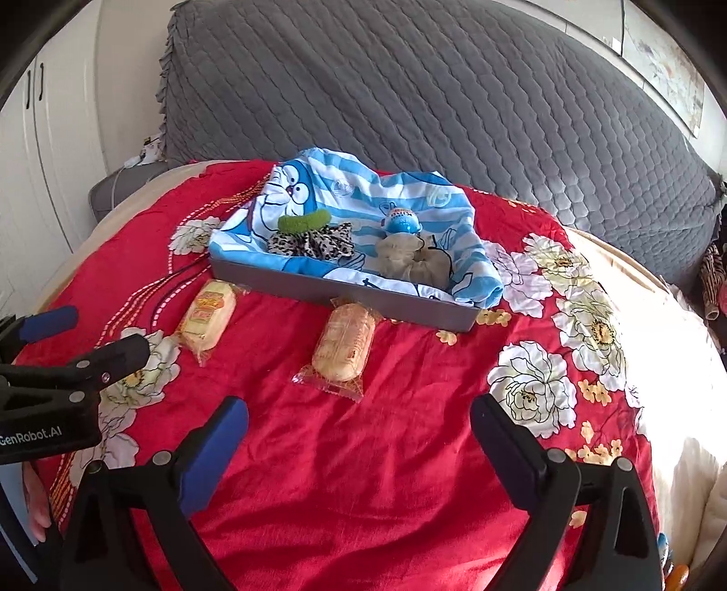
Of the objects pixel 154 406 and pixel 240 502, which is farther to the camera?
pixel 154 406

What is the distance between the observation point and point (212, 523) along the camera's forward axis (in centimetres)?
13.6

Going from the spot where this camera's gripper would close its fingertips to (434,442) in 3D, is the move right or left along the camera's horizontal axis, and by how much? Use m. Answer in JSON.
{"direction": "right", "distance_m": 0.056}

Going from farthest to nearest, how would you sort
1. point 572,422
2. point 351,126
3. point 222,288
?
1. point 351,126
2. point 222,288
3. point 572,422

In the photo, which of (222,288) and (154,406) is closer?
(154,406)

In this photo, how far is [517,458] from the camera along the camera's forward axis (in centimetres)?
6.9

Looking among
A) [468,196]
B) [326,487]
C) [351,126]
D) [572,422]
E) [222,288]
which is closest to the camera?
[326,487]

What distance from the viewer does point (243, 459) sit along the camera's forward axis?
179 millimetres

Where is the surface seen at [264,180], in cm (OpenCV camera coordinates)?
(-18.6, -26.5, 46.8)

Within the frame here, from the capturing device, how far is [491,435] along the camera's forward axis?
8.7 cm

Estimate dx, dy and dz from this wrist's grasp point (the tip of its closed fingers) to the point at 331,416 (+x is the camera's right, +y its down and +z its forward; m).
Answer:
(-0.024, 0.042, 0.081)

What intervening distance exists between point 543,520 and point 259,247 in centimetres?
35.9

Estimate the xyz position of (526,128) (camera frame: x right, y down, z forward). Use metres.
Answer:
(0.398, -0.456, 0.467)

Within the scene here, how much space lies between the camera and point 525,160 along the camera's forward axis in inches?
20.51

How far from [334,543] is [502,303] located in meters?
0.291

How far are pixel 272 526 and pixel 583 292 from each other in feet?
1.516

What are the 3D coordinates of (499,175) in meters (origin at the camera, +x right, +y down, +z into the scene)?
(0.341, -0.351, 0.561)

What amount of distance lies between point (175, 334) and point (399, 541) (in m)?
0.266

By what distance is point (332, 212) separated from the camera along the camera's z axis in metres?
0.417

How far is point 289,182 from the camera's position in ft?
1.302

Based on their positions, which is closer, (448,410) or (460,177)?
(448,410)

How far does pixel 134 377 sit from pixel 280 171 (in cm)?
35.5

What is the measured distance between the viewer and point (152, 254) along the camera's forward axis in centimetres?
31.3

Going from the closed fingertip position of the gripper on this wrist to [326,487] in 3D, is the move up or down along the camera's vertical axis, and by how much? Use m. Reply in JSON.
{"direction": "down", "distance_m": 0.085}

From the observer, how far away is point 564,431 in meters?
0.188

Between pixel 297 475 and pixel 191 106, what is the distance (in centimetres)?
89.4

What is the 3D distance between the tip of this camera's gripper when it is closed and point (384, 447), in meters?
0.091
